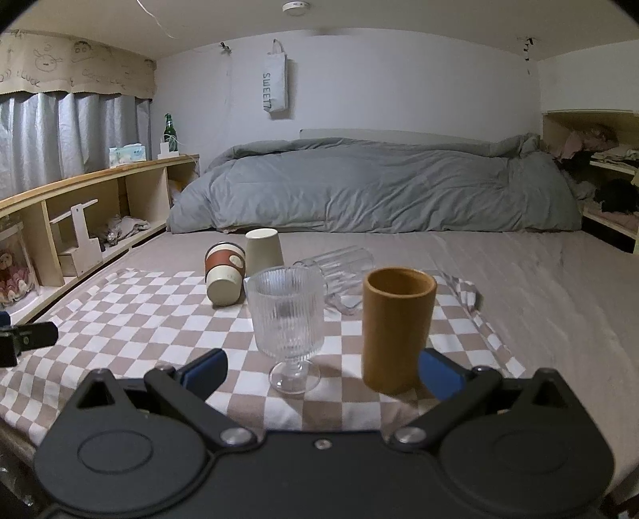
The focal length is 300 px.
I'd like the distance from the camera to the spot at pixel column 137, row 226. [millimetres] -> 1027 mm.
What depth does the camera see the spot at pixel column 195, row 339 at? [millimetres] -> 387 mm.
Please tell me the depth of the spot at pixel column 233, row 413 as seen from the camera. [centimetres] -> 27.2 cm.
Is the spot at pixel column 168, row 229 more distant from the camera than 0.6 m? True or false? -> True.
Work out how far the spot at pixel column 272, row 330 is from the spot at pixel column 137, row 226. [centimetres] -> 107.9 cm.
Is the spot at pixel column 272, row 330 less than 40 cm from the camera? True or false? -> True.
